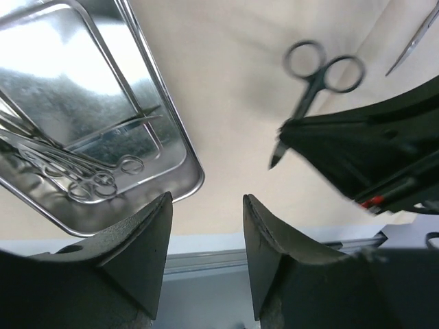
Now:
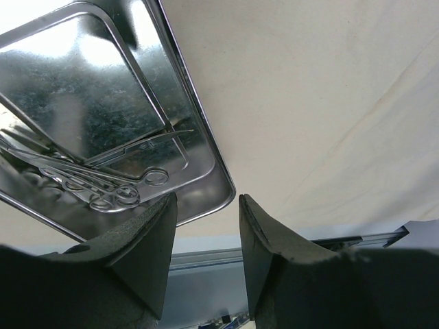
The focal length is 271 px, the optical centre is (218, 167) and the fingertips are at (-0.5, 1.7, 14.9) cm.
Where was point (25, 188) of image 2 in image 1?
[5, 170]
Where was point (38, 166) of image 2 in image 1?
[19, 148]
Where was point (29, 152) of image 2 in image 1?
[11, 132]
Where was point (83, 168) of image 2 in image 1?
[62, 152]
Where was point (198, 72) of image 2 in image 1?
[164, 62]
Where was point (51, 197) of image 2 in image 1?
[30, 183]
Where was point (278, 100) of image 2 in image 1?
[239, 91]
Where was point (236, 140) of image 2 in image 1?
[204, 130]
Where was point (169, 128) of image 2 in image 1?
[141, 115]
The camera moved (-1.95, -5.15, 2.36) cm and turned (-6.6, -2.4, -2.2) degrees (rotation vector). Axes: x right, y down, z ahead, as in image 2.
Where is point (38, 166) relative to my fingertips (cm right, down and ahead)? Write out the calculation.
In image 1: (19, 148)
Lens distortion: small
Corrected for the turn = (19, 148) rotated by (6.6, 2.4, 2.2) degrees = (34, 110)
Parallax in y = 110 − 166 = -56 px
Pixels from centre = 110 − 167 = -57 px
Depth = (focal length × move down − pixels from centre × move ahead) ÷ parallax = (271 × (-5.15) − (-57) × 2.36) ÷ (-56) = (-1395.65 − (-134.52)) ÷ (-56) = -1261.13 ÷ (-56) = 22.5 cm
Right of the camera ≈ -15.1 cm
Down from the camera ≈ -0.1 cm
From the fingertips = (right, down, depth) − fingertips = (-15.1, -0.1, 22.5) − (-0.5, 1.7, 14.9) = (-14.6, -1.8, 7.6) cm
Between the fingers? no
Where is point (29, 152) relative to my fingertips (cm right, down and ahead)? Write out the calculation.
In image 1: (11, 132)
Lens distortion: small
Corrected for the turn = (11, 132) rotated by (6.6, 2.4, 2.2) degrees = (26, 93)
Parallax in y = 93 − 152 = -59 px
Pixels from centre = 93 − 167 = -74 px
Depth = (focal length × move down − pixels from centre × move ahead) ÷ parallax = (271 × (-5.15) − (-74) × 2.36) ÷ (-59) = (-1395.65 − (-174.64)) ÷ (-59) = -1221.01 ÷ (-59) = 20.7 cm
Right of the camera ≈ -14.6 cm
Down from the camera ≈ -1.2 cm
From the fingertips = (right, down, depth) − fingertips = (-14.6, -1.2, 20.7) − (-0.5, 1.7, 14.9) = (-14.1, -2.9, 5.8) cm
Between the fingers? no
